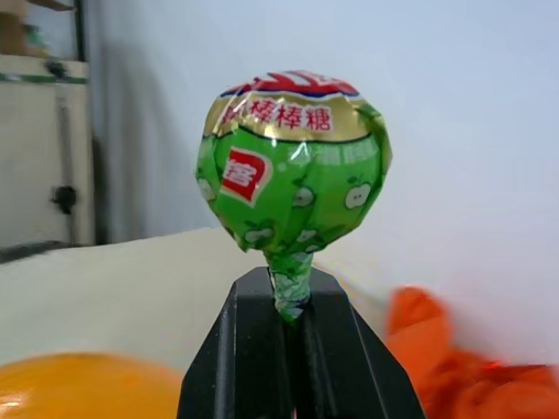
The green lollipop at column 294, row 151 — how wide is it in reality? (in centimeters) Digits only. 3.0
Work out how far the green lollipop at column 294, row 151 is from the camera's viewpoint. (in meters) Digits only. 0.062
